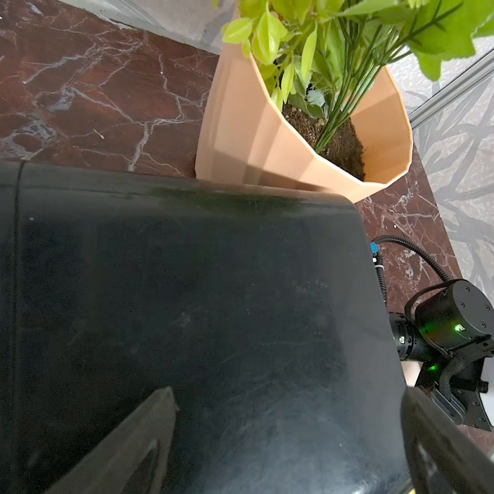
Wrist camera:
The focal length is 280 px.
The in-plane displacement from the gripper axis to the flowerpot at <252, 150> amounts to 2.6 cm to the left and 5.2 cm up.
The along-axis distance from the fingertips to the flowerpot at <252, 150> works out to 16.4 cm.
